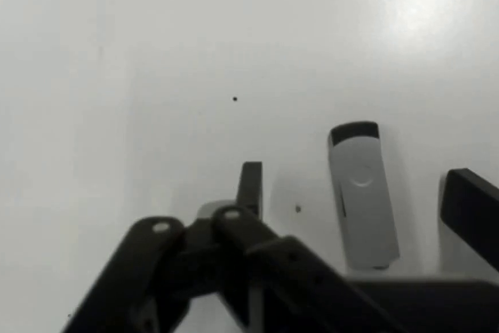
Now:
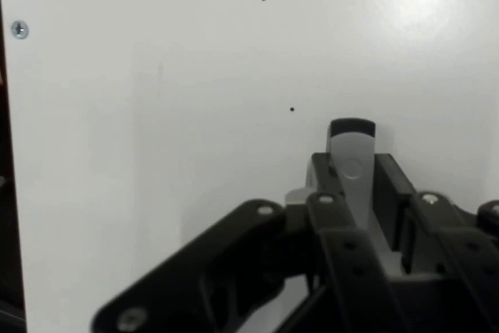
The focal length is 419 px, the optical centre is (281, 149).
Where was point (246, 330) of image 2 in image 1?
[183, 330]
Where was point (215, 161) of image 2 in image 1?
[155, 150]
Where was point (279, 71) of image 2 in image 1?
[223, 59]
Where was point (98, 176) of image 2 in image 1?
[35, 161]
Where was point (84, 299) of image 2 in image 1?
[17, 289]
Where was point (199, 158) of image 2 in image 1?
[138, 146]
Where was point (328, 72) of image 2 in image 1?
[273, 62]
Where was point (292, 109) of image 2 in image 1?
[235, 99]
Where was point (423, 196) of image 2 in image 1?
on the gripper
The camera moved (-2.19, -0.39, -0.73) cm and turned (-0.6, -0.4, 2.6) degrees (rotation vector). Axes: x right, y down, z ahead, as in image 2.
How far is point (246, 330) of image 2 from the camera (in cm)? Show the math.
Match in image 1: (183, 330)
Lens distortion: small
Corrected for the turn = (183, 330) rotated by (0.6, 0.4, -2.6) degrees = (195, 329)
Parallax in x = 195 - 246 = -51 px
Pixels from centre = 195 - 281 = -86 px
Depth = (focal length * move right - pixels from centre * move ahead) / parallax = (419 * (-2.19) - (-86) * (-0.73)) / (-51) = (-917.61 - 62.78) / (-51) = -980.39 / (-51) = 19.2 cm
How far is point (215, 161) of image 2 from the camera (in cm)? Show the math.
Match in image 1: (155, 150)
Lens distortion: small
Corrected for the turn = (155, 150) rotated by (0.6, 0.4, -2.6) degrees = (158, 151)
Parallax in x = 158 - 215 = -57 px
Pixels from centre = 158 - 281 = -123 px
Depth = (focal length * move right - pixels from centre * move ahead) / parallax = (419 * (-2.19) - (-123) * (-0.73)) / (-57) = (-917.61 - 89.79) / (-57) = -1007.4 / (-57) = 17.7 cm
